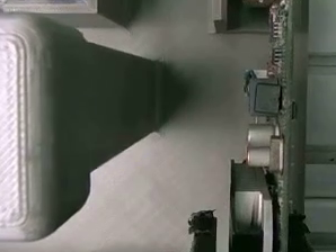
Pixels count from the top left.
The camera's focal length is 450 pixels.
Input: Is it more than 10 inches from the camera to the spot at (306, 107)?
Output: no
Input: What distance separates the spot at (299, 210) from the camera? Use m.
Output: 0.190
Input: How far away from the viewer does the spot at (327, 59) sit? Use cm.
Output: 18.5
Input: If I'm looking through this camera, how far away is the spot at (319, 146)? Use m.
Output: 0.191
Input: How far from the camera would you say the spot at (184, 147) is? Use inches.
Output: 7.6
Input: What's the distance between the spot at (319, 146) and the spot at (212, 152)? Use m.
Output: 0.048
